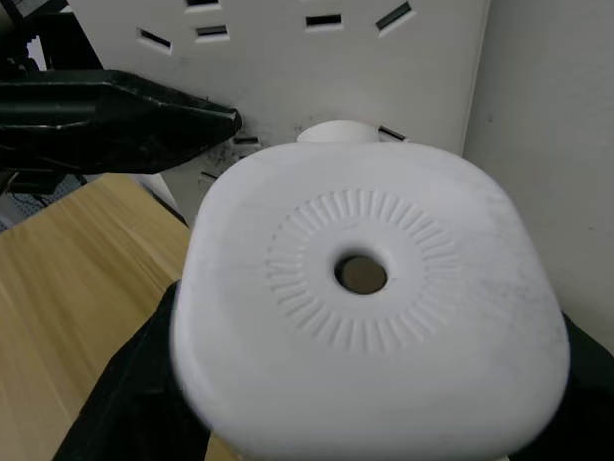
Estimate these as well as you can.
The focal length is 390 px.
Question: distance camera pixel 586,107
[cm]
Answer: 8.9

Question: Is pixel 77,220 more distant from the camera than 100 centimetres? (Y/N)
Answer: N

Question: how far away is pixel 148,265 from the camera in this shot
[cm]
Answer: 41.3

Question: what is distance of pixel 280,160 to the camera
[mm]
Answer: 85

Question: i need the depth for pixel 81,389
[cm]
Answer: 32.9

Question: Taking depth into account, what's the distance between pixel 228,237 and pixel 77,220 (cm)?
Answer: 49.5

